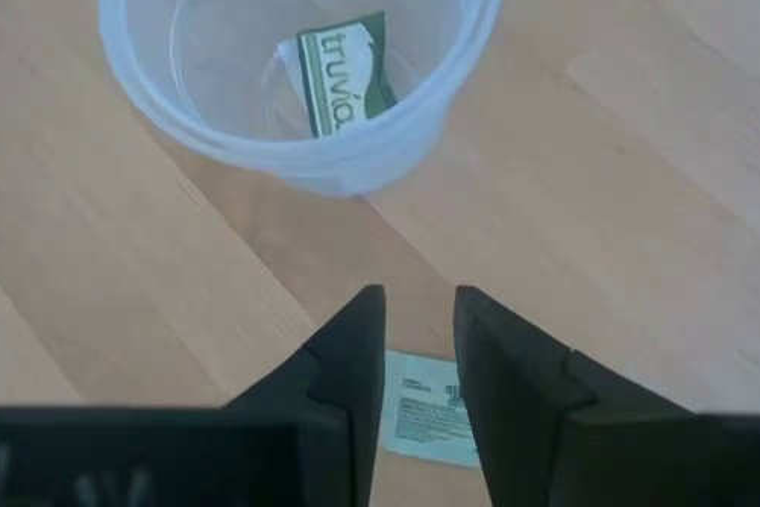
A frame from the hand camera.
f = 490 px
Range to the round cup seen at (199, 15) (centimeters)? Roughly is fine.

16

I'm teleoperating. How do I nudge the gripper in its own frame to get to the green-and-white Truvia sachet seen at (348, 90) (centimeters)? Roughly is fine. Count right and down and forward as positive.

[-2, -4, +12]

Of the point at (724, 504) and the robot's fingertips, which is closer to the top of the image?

the robot's fingertips

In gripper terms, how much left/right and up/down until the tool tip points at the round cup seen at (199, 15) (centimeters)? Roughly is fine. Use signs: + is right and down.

[-7, -7]

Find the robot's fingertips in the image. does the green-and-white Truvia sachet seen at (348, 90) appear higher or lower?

higher

